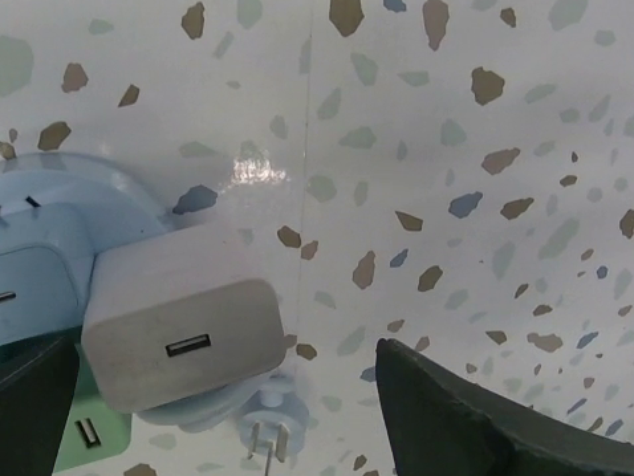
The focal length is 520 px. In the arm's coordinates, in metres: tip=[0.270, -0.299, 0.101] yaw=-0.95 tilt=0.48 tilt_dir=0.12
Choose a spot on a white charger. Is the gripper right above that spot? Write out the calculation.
White charger: pixel (183, 321)
Where the gripper would land: (224, 350)
Offset right in the image ≈ -0.011 m
Offset up in the image ≈ 0.012 m
Image right, in the arm's axes = (cos(yaw), sin(yaw)) = (cos(-0.95), sin(-0.95)) = (0.582, -0.813)
Image up, in the arm's axes = (-sin(yaw), cos(yaw)) = (0.813, 0.582)
Move = offset right · image right + offset up · image up = -0.011 · (0.582, -0.813) + 0.012 · (0.813, 0.582) = (0.003, 0.016) m
Goal = tip + move = (0.270, -0.299) + (0.003, 0.016) = (0.273, -0.283) m
Length of the move = √(0.003² + 0.016²) = 0.016 m
Lined up (within 0.02 m)? 0.016 < 0.02, so yes
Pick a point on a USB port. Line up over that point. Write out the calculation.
USB port: pixel (200, 341)
Where the gripper would land: (224, 350)
Offset right in the image ≈ -0.007 m
Offset up in the image ≈ 0.005 m
Image right, in the arm's axes = (cos(yaw), sin(yaw)) = (cos(-0.95), sin(-0.95)) = (0.582, -0.813)
Image up, in the arm's axes = (-sin(yaw), cos(yaw)) = (0.813, 0.582)
Move = offset right · image right + offset up · image up = -0.007 · (0.582, -0.813) + 0.005 · (0.813, 0.582) = (0.000, 0.009) m
Goal = tip + move = (0.270, -0.299) + (0.000, 0.009) = (0.270, -0.290) m
Length of the move = √(0.000² + 0.009²) = 0.009 m
Lined up to begin with (within 0.02 m)? 0.009 < 0.02, so yes
